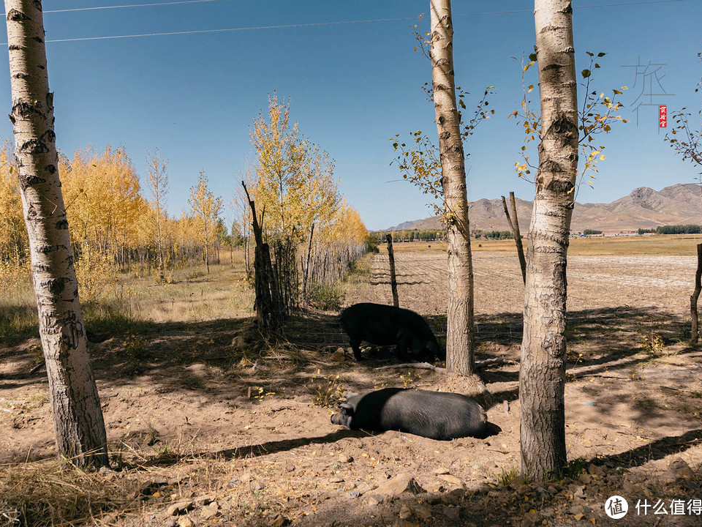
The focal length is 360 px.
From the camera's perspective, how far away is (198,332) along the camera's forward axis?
811 cm

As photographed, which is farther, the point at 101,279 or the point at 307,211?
the point at 307,211

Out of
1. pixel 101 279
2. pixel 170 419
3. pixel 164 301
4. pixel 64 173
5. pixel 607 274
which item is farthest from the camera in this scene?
pixel 607 274

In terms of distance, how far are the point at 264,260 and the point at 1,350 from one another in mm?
5322

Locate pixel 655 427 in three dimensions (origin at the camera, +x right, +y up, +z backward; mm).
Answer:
(3009, -1629, -3746)

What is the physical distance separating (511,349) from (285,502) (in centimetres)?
533

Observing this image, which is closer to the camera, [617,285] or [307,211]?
[307,211]

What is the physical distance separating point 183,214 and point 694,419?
3578 cm

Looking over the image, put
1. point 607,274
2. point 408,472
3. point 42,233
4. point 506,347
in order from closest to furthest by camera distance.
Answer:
point 42,233 → point 408,472 → point 506,347 → point 607,274

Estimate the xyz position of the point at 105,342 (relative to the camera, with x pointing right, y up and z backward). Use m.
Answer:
(-4.91, -1.57, -6.99)

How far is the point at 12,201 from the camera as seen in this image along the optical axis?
15459mm

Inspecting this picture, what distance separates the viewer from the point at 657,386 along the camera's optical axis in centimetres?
479

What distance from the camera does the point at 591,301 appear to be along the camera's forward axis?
1304 centimetres

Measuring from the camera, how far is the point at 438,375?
17.6 feet

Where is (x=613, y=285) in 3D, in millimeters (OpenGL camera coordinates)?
(12537, -1073, -18045)

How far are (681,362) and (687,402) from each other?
6.11ft

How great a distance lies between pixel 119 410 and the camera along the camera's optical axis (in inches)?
168

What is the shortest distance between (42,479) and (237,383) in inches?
115

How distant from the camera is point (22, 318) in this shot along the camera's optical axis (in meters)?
9.09

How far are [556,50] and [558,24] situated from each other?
0.59 ft

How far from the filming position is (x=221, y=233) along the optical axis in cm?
4948

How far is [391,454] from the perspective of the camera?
3.46 m

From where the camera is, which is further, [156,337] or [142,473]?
[156,337]
